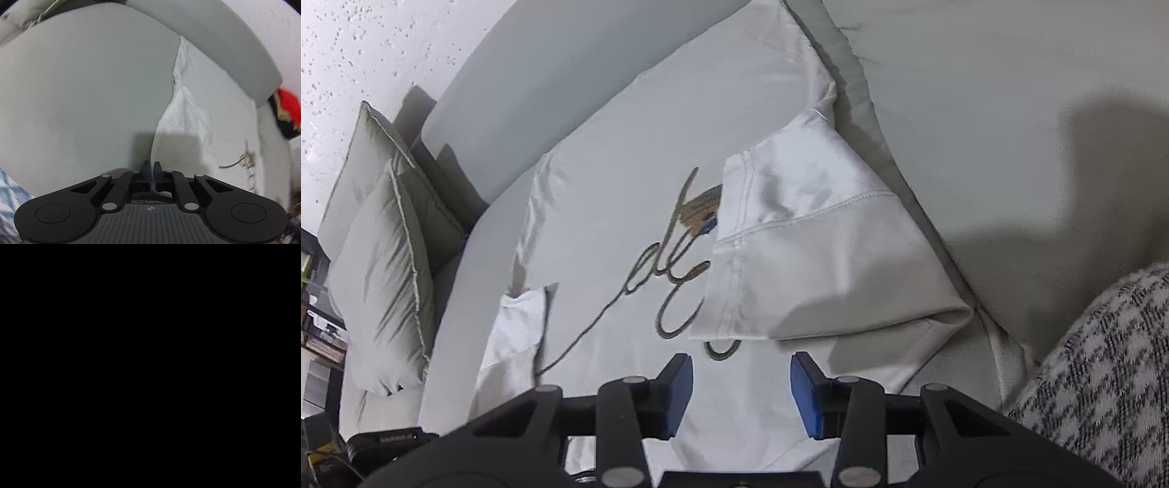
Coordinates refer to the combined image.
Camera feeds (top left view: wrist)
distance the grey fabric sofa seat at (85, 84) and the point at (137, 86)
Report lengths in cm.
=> 8.3 cm
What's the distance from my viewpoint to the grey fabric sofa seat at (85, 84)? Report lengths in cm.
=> 17.2 cm
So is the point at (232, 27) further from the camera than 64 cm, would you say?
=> no
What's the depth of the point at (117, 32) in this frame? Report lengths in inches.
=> 10.2 in
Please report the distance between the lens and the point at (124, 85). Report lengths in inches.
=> 8.0 in
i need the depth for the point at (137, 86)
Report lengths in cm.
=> 21.4 cm
